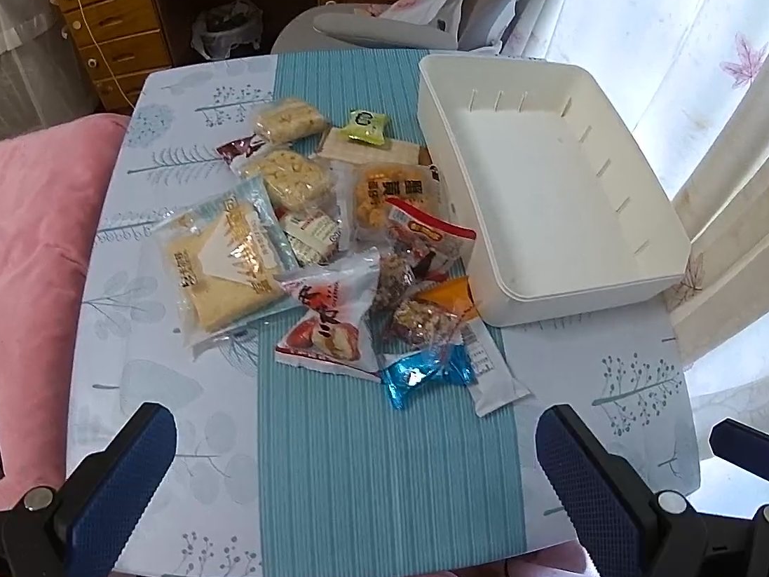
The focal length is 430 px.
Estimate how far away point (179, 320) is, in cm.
40.4
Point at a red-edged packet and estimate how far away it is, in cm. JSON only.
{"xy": [332, 341], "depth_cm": 34.6}
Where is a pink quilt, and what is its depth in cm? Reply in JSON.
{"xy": [12, 258], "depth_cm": 58.2}
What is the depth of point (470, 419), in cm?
36.9
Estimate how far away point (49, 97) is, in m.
1.145
